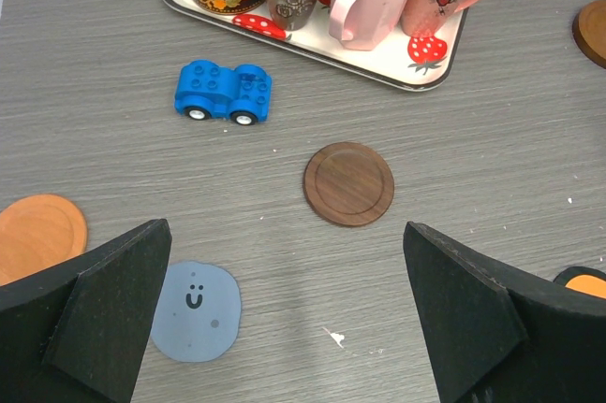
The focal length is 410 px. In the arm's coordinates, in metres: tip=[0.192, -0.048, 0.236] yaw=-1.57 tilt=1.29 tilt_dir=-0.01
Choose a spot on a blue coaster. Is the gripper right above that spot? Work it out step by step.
Blue coaster: at (198, 309)
Spot straight below the gripper: (277, 304)
Gap right in the image ≈ -0.069 m
Gap up in the image ≈ -0.005 m
Image right, in the arm's axes = (cos(yaw), sin(yaw)) = (cos(-1.57), sin(-1.57)) = (0.001, -1.000)
Image up, in the arm's axes = (-sin(yaw), cos(yaw)) = (1.000, 0.001)
Move = gap right × image right + gap up × image up = -0.069 × (0.001, -1.000) + (-0.005) × (1.000, 0.001) = (-0.005, 0.069) m
Goal = tip + move = (0.192, -0.048) + (-0.005, 0.069) = (0.187, 0.021) m
Distance to move = √((-0.005)² + 0.069²) = 0.069 m
Lined up (within 0.02 m)? 0.069 ≥ 0.02, so no
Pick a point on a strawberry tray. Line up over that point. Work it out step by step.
Strawberry tray: at (410, 62)
Spot straight below the gripper: (277, 304)
Gap right in the image ≈ 0.147 m
Gap up in the image ≈ 0.267 m
Image right, in the arm's axes = (cos(yaw), sin(yaw)) = (cos(-1.57), sin(-1.57)) = (0.001, -1.000)
Image up, in the arm's axes = (-sin(yaw), cos(yaw)) = (1.000, 0.001)
Move = gap right × image right + gap up × image up = 0.147 × (0.001, -1.000) + 0.267 × (1.000, 0.001) = (0.267, -0.147) m
Goal = tip + move = (0.192, -0.048) + (0.267, -0.147) = (0.459, -0.195) m
Distance to move = √(0.267² + (-0.147)²) = 0.305 m
Lined up already (within 0.02 m)? 0.305 ≥ 0.02, so no
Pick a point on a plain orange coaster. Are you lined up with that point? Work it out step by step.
Plain orange coaster: at (35, 237)
Spot straight below the gripper: (277, 304)
Gap right in the image ≈ -0.222 m
Gap up in the image ≈ 0.056 m
Image right, in the arm's axes = (cos(yaw), sin(yaw)) = (cos(-1.57), sin(-1.57)) = (0.001, -1.000)
Image up, in the arm's axes = (-sin(yaw), cos(yaw)) = (1.000, 0.001)
Move = gap right × image right + gap up × image up = -0.222 × (0.001, -1.000) + 0.056 × (1.000, 0.001) = (0.056, 0.222) m
Goal = tip + move = (0.192, -0.048) + (0.056, 0.222) = (0.248, 0.174) m
Distance to move = √(0.056² + 0.222²) = 0.229 m
Lined up (within 0.02 m)? 0.229 ≥ 0.02, so no
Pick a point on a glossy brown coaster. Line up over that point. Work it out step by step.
Glossy brown coaster: at (349, 185)
Spot straight below the gripper: (277, 304)
Gap right in the image ≈ 0.069 m
Gap up in the image ≈ 0.113 m
Image right, in the arm's axes = (cos(yaw), sin(yaw)) = (cos(-1.57), sin(-1.57)) = (0.001, -1.000)
Image up, in the arm's axes = (-sin(yaw), cos(yaw)) = (1.000, 0.001)
Move = gap right × image right + gap up × image up = 0.069 × (0.001, -1.000) + 0.113 × (1.000, 0.001) = (0.113, -0.069) m
Goal = tip + move = (0.192, -0.048) + (0.113, -0.069) = (0.305, -0.117) m
Distance to move = √(0.113² + (-0.069)²) = 0.132 m
Lined up already (within 0.02 m)? 0.132 ≥ 0.02, so no
